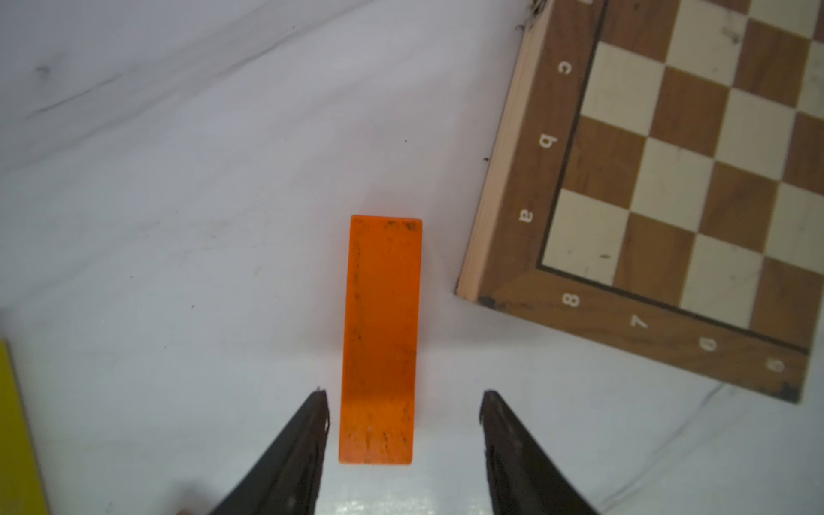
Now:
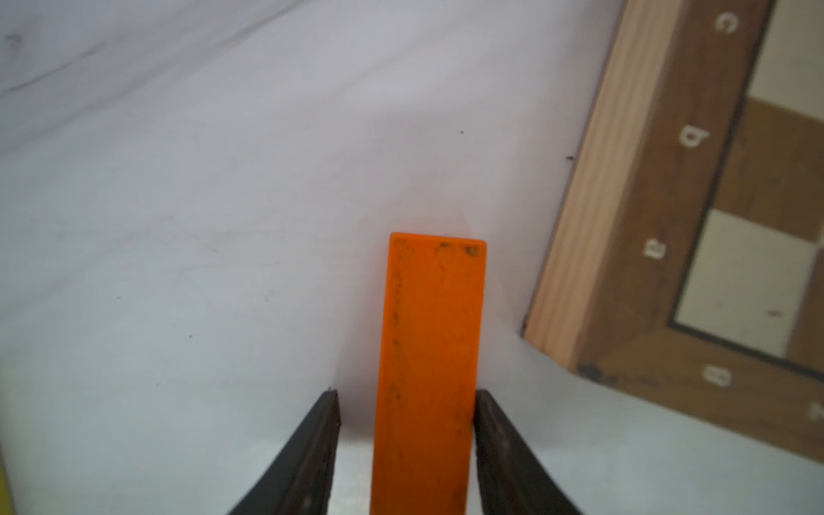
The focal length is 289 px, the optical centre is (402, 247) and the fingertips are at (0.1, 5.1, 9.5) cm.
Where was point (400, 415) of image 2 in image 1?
[361, 351]
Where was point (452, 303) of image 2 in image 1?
[399, 264]
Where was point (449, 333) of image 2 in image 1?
[396, 288]
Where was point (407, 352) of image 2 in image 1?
[365, 303]
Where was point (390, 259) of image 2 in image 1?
[351, 235]
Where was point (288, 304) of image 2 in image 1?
[274, 275]
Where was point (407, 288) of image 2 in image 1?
[365, 254]
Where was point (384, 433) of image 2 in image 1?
[349, 366]
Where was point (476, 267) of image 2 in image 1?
[415, 238]
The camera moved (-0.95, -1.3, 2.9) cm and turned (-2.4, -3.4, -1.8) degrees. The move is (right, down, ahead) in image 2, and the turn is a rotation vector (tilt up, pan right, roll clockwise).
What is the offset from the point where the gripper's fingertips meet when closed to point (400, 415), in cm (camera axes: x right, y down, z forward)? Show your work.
Match in image 1: (361, 351)
Lens distortion: small
Corrected for the turn = (361, 351) rotated by (2.4, 3.4, 1.8) degrees = (376, 336)
Disparity in y = 336 - 415 = -79 px
Pixels from centre = 336 - 247 = 89 px
Depth = (focal length * move down - pixels from centre * move ahead) / disparity = (289 * (-1.3) - 89 * 2.9) / (-79) = (-375.7 - 258.1) / (-79) = -633.8 / (-79) = 8.0 cm
Right of the camera ~ 0.0 cm
Down from the camera ~ 4.4 cm
From the fingertips = (right, down, depth) - fingertips = (0.0, 4.4, 8.0) - (0.1, 5.1, 9.5) = (-0.1, -0.7, -1.5) cm
Between the fingers? maybe
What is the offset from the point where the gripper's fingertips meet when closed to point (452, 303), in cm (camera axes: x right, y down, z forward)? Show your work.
Match in image 1: (399, 264)
Lens distortion: small
Corrected for the turn = (399, 264) rotated by (2.4, 3.4, 1.8) degrees = (416, 252)
Disparity in y = 252 - 303 = -51 px
Pixels from centre = 252 - 247 = 5 px
Depth = (focal length * move down - pixels from centre * move ahead) / disparity = (289 * (-1.3) - 5 * 2.9) / (-51) = (-375.7 - 14.5) / (-51) = -390.2 / (-51) = 7.7 cm
Right of the camera = (x - centre x) * depth / focal length = (452 - 402) * 7.7 / 289 = 1.3 cm
Down from the camera = (y - centre y) * depth / focal length = (303 - 247) * 7.7 / 289 = 1.5 cm
From the fingertips = (right, down, depth) - fingertips = (1.3, 1.5, 7.7) - (0.1, 5.1, 9.5) = (1.2, -3.6, -1.8) cm
Between the fingers? no
